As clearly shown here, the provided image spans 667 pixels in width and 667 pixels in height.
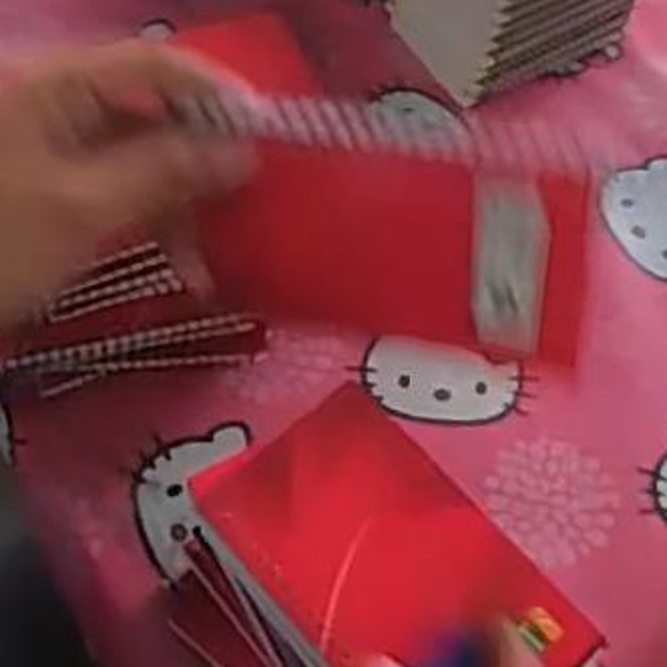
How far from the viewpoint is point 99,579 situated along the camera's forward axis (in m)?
0.558

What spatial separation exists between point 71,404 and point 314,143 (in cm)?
26.5

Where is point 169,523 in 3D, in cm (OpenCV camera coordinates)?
(-7.8, 8.9, 56.7)

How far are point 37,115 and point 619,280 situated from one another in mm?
401

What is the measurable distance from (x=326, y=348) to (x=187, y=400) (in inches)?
3.10

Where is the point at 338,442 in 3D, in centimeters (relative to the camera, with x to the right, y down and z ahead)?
(0.1, 4.1, 45.5)

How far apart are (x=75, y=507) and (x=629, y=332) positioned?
1.011ft

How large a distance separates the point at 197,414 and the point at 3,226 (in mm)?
249

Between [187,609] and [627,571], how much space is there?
21.1cm

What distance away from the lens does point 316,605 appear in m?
0.423

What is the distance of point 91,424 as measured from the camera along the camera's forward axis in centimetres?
57.7

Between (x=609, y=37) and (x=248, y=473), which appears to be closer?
(x=248, y=473)

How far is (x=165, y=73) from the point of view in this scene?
36.6 cm

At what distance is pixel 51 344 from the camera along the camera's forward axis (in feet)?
1.746

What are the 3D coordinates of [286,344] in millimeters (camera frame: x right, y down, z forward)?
(-25, 5, 616)

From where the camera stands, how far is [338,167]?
365 millimetres

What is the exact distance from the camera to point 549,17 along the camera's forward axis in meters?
0.689

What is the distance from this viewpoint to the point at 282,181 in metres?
0.372

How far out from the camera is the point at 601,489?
1.994 ft
